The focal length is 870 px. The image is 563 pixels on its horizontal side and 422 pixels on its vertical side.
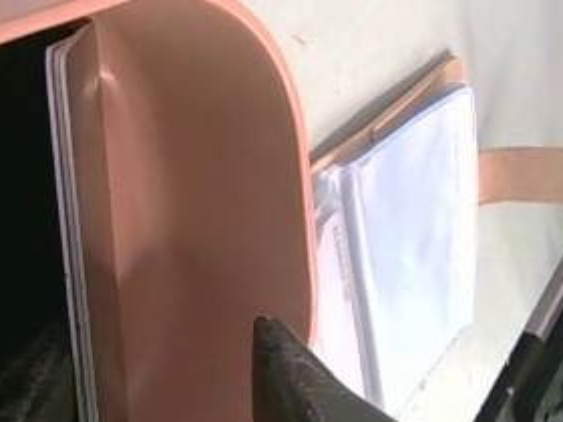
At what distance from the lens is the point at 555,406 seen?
1.377 ft

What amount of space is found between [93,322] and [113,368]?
0.093ft

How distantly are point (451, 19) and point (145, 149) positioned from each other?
147 millimetres

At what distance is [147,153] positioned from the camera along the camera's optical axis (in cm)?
17.6

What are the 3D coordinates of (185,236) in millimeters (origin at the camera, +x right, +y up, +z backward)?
(-21, -5, -183)

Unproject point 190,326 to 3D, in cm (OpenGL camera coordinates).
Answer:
(-2.0, -2.5, -18.6)

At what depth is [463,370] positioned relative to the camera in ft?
1.167

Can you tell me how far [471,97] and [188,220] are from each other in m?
0.137

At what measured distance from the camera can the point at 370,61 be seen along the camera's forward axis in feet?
0.831

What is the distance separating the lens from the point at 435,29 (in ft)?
0.918

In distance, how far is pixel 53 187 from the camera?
0.152 metres

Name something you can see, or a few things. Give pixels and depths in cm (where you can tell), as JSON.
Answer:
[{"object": "white card", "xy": [71, 205]}, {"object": "peach tray", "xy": [185, 7], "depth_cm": 13.4}]

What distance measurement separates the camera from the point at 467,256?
31.3 centimetres

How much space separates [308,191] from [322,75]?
8.1cm

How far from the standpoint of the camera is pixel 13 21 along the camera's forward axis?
0.104 meters
